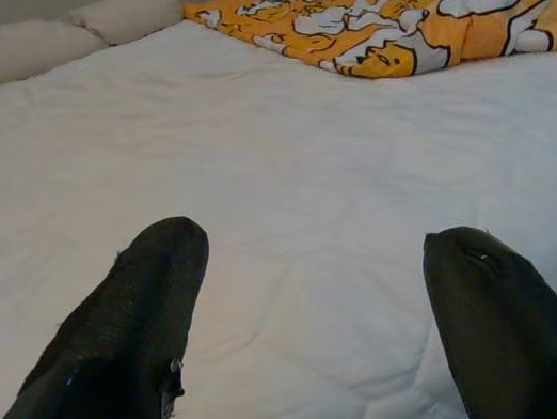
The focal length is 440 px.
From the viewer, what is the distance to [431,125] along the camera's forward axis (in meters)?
0.532

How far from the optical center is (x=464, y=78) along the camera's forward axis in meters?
0.612

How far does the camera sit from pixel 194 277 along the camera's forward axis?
9.7 cm

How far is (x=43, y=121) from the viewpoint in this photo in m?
0.813

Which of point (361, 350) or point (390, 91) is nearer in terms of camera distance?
point (361, 350)

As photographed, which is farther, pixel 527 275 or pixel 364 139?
pixel 364 139

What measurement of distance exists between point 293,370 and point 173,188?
288 mm

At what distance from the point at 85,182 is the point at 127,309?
56.7 centimetres

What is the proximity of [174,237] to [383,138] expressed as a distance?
0.469m

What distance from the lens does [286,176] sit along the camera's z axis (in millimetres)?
499

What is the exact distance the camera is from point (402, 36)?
2.280 ft

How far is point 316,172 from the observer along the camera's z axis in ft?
1.622

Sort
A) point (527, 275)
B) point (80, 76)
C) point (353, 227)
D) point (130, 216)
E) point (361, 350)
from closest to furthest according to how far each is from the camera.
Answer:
point (527, 275), point (361, 350), point (353, 227), point (130, 216), point (80, 76)

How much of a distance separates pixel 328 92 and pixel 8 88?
774mm

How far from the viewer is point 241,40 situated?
0.966 meters

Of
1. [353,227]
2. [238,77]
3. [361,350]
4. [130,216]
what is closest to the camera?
[361,350]

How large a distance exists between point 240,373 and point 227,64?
677 mm

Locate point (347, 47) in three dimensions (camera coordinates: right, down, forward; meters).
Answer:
(0.120, -0.281, 0.754)

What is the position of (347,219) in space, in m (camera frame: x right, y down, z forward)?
(0.067, 0.010, 0.422)

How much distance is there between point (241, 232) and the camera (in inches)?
17.06

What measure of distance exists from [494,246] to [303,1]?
1.160 metres

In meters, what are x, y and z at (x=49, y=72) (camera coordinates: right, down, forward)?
(-0.551, -0.330, 1.045)

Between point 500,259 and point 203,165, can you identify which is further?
point 203,165
